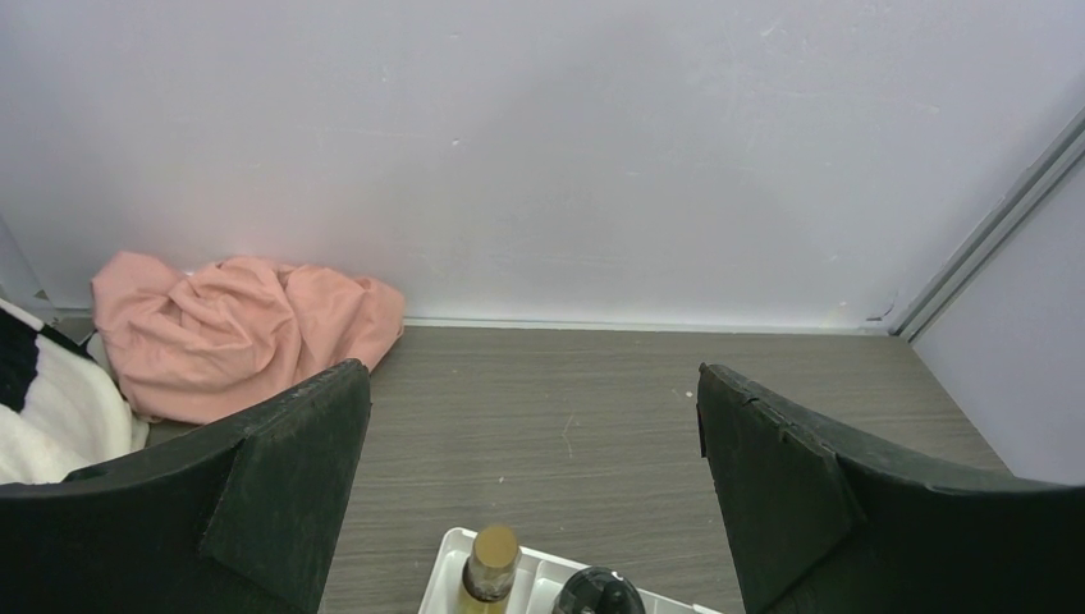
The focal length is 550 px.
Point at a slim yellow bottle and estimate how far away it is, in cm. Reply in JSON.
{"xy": [495, 549], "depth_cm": 34.9}
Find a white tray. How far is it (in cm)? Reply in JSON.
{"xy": [544, 569], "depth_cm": 47.2}
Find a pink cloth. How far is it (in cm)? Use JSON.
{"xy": [220, 335], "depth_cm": 50.8}
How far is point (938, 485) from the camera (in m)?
0.06
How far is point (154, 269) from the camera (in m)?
0.54
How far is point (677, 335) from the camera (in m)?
0.75
